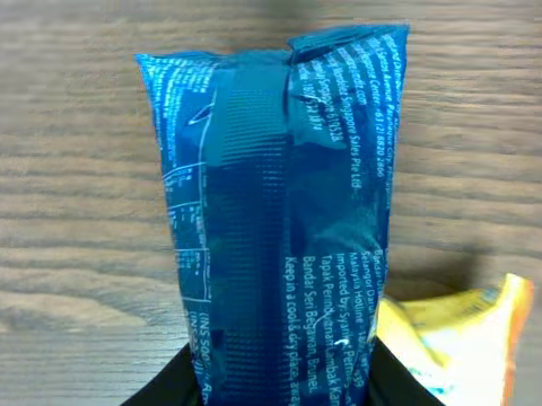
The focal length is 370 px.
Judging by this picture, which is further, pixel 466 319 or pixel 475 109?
pixel 475 109

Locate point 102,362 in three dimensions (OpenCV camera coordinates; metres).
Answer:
(-0.074, 0.070, 0.162)

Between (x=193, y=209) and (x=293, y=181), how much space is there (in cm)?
1.8

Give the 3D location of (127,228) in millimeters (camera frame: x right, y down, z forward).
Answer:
(-65, 11, 167)

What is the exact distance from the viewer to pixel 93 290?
0.165 meters

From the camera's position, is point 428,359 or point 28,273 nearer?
point 428,359

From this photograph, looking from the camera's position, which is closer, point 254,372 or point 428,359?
point 254,372

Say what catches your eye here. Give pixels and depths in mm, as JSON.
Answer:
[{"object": "blue packet", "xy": [281, 226], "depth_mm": 60}]

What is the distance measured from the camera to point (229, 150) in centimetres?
6.1

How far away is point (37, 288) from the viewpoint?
6.51 inches

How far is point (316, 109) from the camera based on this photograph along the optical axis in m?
0.063

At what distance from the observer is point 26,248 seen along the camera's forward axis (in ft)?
0.549

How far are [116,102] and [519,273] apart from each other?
20.1cm

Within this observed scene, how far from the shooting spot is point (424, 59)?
170 millimetres

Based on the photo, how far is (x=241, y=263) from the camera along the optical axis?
2.41 inches

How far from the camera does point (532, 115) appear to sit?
0.546 ft

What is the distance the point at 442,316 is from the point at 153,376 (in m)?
0.124
